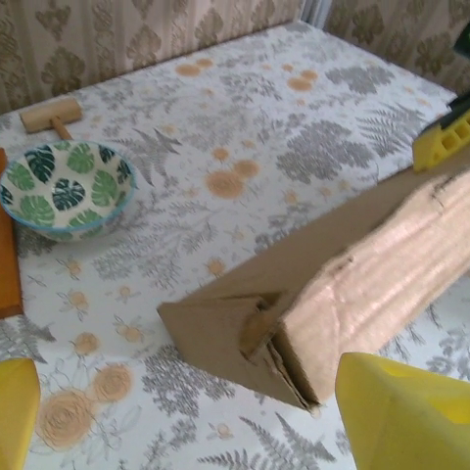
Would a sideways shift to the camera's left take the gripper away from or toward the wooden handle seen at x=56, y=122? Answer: toward
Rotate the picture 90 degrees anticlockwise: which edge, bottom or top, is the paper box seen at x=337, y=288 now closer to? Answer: top
